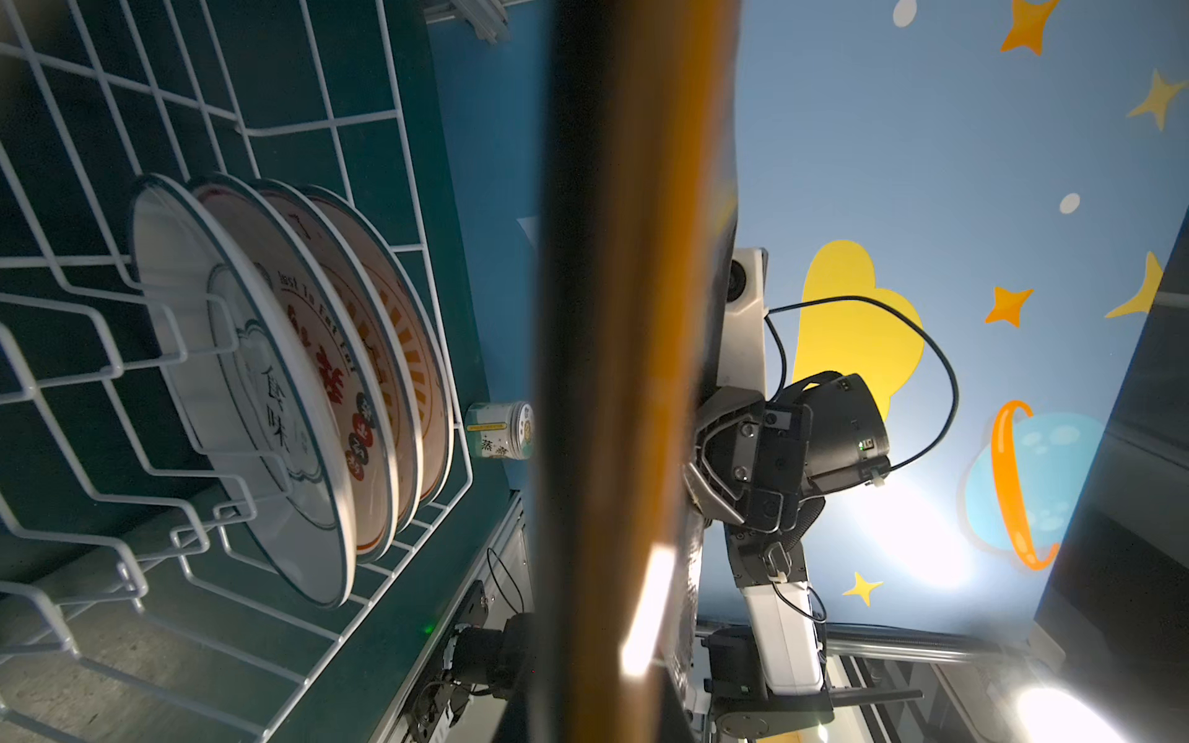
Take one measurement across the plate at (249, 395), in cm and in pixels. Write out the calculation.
Physical size ≈ 18.3 cm
Edges: (134, 195), (353, 573)
Apparent size = √((353 − 134)² + (573 − 195)²) = 437 px
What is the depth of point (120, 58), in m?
0.227
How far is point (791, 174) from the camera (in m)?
0.573
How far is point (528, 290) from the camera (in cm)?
68.3
